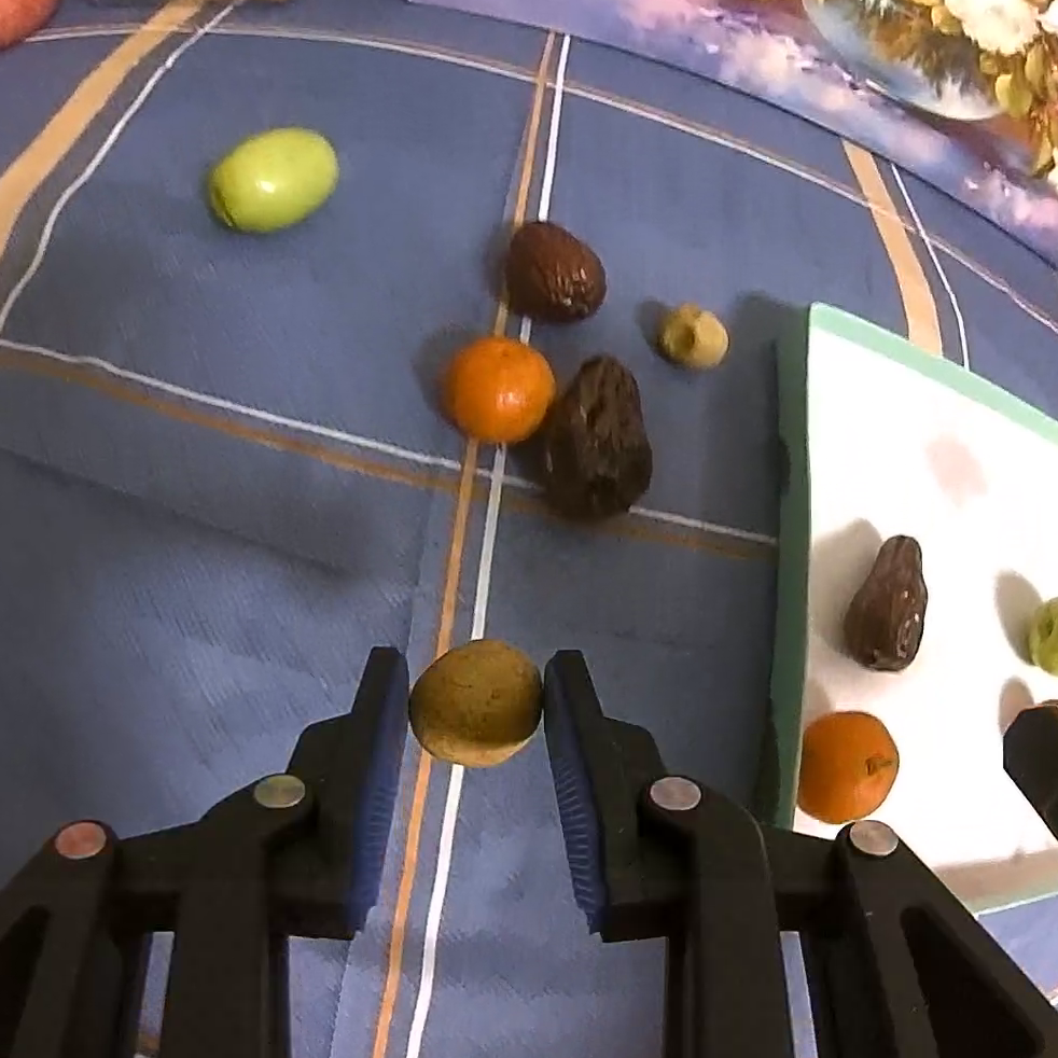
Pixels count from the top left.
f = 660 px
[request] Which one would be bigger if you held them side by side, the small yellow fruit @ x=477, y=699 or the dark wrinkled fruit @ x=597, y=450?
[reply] The dark wrinkled fruit.
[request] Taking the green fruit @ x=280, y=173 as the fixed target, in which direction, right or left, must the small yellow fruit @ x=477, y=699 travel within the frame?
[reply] Left.
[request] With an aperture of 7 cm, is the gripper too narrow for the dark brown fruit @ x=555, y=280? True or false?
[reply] False.
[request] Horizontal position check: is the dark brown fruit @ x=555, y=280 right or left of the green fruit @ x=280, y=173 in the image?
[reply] Right.
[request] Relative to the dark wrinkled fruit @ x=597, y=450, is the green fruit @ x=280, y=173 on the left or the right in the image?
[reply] Left.
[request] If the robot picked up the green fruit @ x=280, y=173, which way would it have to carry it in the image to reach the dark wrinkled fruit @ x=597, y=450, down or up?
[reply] Down.
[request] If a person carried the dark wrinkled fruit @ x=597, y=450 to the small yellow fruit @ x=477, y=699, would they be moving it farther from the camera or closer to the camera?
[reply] Closer.
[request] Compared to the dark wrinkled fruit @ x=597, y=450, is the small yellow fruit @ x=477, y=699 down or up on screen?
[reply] Down.
